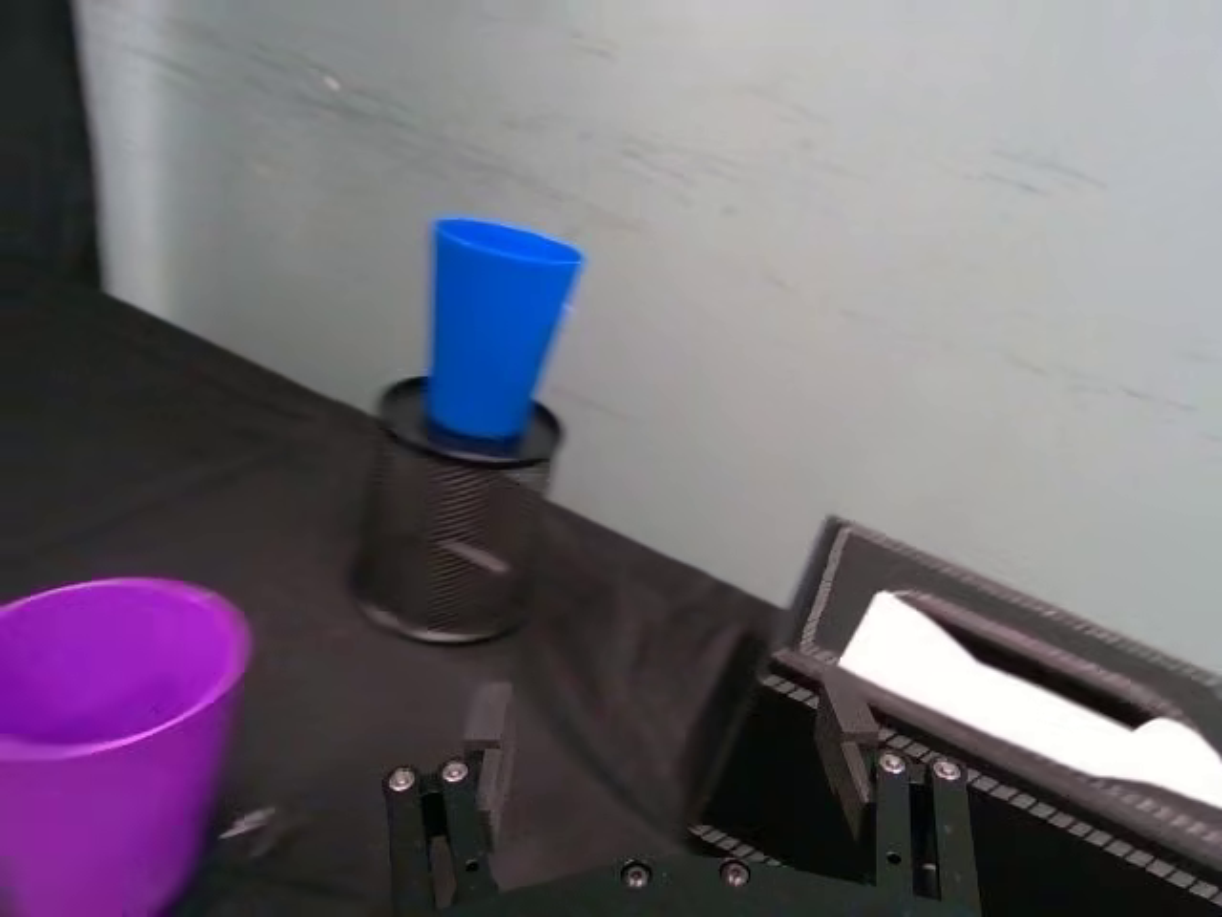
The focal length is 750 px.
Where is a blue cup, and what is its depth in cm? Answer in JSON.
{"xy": [493, 331], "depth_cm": 29.8}
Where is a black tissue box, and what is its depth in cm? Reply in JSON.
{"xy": [993, 767], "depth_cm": 21.9}
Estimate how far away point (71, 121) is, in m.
0.819
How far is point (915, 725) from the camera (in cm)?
22.5
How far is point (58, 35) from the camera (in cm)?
78.3
